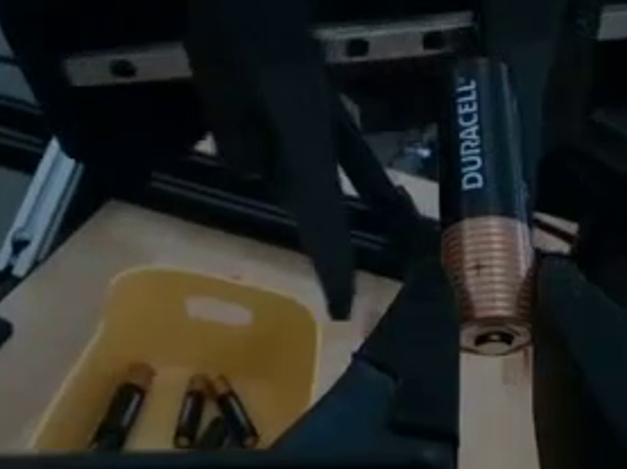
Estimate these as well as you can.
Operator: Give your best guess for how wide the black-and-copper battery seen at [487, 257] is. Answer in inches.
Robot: About 0.5 in
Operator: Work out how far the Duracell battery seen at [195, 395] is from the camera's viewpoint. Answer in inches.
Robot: About 14.2 in
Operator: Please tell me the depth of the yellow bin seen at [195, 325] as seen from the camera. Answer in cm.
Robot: About 37.1 cm
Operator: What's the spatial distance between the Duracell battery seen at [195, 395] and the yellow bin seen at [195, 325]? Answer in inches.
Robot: About 1.3 in
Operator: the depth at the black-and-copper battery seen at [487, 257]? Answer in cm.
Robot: About 10.5 cm
